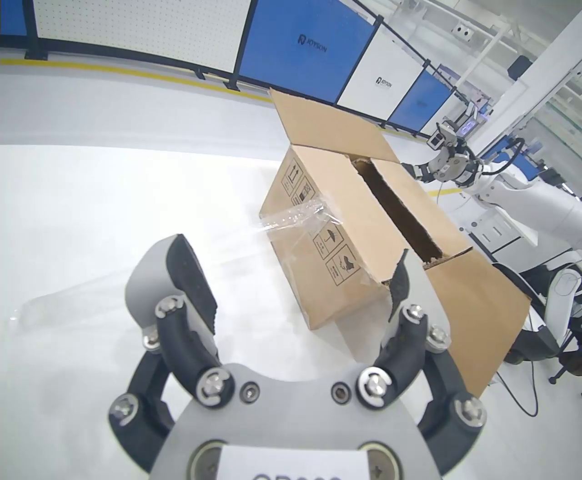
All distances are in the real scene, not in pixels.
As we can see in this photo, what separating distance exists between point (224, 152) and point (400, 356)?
1711mm

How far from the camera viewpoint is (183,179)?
400mm

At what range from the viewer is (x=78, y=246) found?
26.4 cm

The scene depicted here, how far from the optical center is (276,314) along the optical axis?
0.32 m

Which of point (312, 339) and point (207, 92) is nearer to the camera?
point (312, 339)

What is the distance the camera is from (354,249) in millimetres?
242

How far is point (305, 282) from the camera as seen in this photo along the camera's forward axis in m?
0.32

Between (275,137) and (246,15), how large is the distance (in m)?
1.02

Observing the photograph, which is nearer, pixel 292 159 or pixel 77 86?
pixel 292 159

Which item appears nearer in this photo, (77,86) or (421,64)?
(77,86)

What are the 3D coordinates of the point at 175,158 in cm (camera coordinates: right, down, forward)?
(-24.1, -16.1, 42.1)

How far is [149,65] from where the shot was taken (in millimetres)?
1759

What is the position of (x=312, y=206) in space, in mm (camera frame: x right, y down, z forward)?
(21, -44, 281)

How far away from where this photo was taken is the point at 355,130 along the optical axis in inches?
17.64

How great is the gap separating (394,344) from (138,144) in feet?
5.39

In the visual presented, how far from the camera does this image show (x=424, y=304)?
87mm

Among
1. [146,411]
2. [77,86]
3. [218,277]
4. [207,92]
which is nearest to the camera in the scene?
[146,411]

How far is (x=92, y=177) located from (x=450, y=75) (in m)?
7.22

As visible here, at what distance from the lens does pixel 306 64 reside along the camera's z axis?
7.631 feet

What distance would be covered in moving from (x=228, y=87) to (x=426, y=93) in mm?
3446

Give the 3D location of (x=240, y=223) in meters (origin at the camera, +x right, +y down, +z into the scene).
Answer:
(-0.102, -0.030, 0.398)

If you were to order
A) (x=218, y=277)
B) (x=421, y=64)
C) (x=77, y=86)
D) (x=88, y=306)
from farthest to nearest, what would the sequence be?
(x=421, y=64)
(x=77, y=86)
(x=218, y=277)
(x=88, y=306)

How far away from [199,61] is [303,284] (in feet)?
7.96
